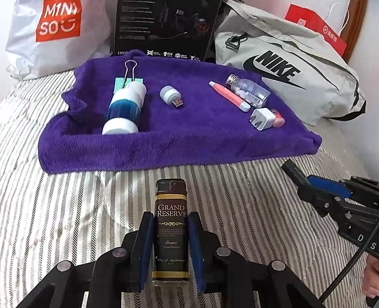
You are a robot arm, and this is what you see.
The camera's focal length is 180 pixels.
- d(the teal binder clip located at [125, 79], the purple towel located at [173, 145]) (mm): 145
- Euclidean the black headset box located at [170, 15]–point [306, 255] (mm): 449
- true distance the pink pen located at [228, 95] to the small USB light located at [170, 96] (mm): 112
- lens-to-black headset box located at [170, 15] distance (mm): 296
